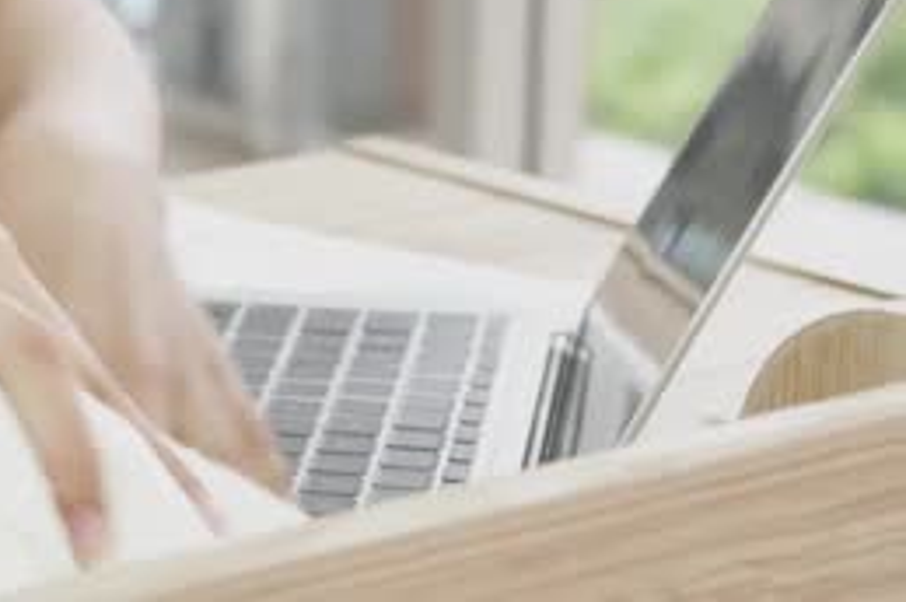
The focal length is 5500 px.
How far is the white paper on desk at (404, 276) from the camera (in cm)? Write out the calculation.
Opposite edges: (172, 234), (571, 318)
Physical size ≈ 15.3 cm
Size in pixels = √((571 − 172)² + (318 − 234)²) = 408 px
Distance from the camera = focal length × physical size / size in pixels = 5500 × 15.3 / 408 = 206.2 cm
